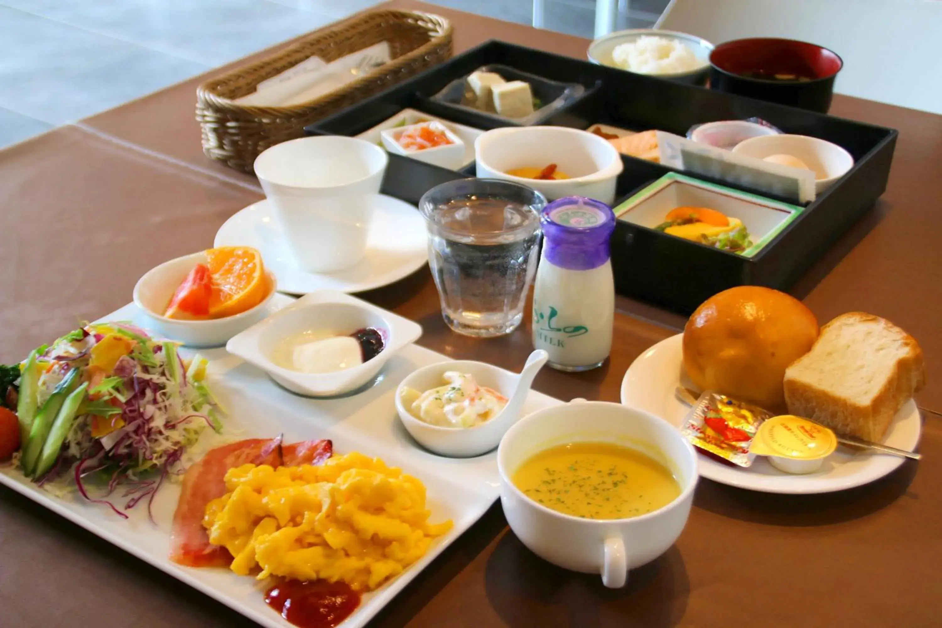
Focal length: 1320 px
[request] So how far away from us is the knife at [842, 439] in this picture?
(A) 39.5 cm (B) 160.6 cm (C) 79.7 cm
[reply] (C) 79.7 cm
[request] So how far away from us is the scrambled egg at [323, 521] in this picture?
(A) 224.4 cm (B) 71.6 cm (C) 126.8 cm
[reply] (B) 71.6 cm
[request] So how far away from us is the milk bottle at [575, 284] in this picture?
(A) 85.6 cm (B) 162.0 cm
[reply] (A) 85.6 cm
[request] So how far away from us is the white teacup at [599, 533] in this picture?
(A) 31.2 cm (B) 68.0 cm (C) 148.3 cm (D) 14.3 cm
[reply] (B) 68.0 cm
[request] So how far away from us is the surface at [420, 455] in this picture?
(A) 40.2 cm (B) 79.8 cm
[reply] (B) 79.8 cm
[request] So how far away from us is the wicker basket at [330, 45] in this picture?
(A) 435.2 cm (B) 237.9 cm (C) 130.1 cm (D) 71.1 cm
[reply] (C) 130.1 cm
